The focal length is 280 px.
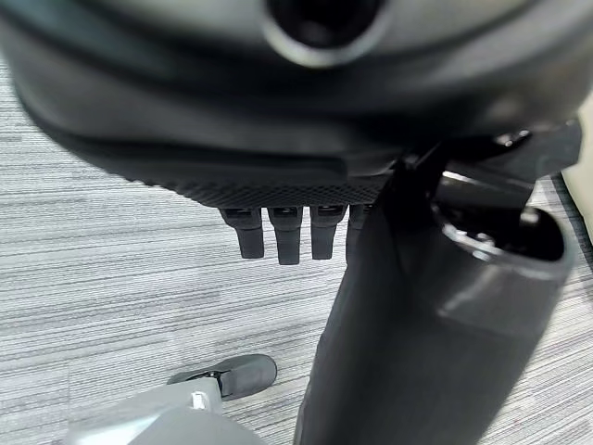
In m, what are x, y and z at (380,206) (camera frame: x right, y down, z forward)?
(0.017, -0.007, 0.068)

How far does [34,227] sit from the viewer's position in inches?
21.14

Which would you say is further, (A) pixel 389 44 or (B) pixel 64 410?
(B) pixel 64 410

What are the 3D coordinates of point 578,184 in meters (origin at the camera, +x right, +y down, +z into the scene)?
(0.875, -0.158, 0.909)

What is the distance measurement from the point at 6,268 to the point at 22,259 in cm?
3.0

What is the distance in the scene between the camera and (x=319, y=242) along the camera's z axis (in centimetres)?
17.1

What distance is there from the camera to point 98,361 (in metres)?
0.513

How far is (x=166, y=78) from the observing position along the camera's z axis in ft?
0.149

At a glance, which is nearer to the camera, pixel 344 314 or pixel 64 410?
pixel 344 314

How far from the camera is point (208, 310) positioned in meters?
0.564

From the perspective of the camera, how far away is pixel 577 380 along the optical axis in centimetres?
78.1

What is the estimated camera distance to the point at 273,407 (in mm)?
554

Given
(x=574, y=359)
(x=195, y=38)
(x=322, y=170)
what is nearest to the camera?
(x=195, y=38)

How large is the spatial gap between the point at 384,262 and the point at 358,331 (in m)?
0.019

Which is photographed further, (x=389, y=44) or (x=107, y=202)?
(x=107, y=202)

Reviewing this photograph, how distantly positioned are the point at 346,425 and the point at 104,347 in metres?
0.612

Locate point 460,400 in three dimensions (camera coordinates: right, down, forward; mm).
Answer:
(32, 36, 61)

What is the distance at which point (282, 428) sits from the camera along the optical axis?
0.549 m

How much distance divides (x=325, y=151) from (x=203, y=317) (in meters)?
0.575

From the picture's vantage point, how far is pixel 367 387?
6.8 cm

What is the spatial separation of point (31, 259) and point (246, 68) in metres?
0.707

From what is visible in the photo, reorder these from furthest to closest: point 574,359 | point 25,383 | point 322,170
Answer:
point 574,359 → point 25,383 → point 322,170

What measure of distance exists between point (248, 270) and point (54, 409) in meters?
0.408
